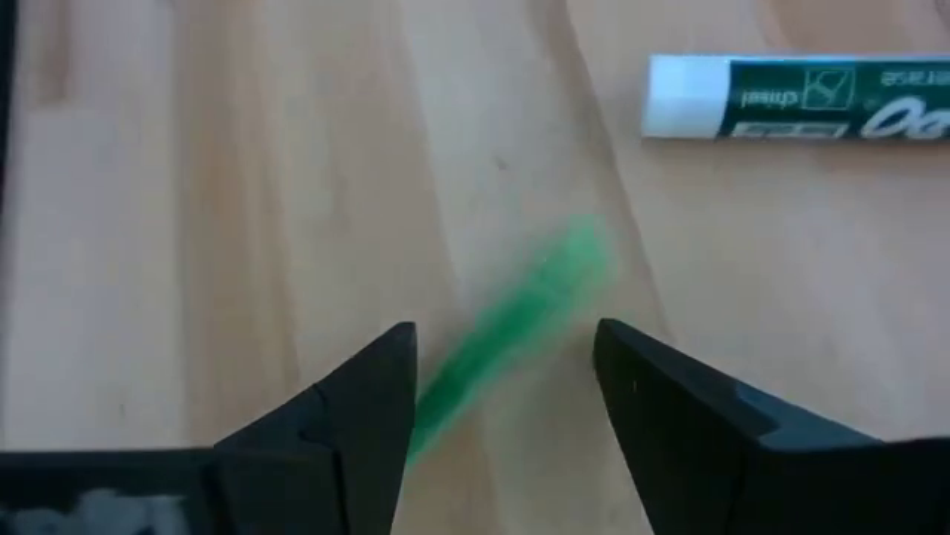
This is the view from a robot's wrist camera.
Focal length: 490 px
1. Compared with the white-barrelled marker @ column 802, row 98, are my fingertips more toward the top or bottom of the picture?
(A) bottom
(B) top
(A) bottom
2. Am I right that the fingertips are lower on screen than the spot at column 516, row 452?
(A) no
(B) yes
(A) no
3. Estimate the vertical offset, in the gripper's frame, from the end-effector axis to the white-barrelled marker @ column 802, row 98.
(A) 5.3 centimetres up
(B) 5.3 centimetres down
(A) 5.3 centimetres up
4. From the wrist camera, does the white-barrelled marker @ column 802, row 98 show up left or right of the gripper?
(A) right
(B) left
(A) right
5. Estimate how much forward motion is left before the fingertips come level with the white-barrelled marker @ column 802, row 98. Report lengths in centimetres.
0.6 centimetres
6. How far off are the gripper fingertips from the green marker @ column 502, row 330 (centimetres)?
0.5 centimetres
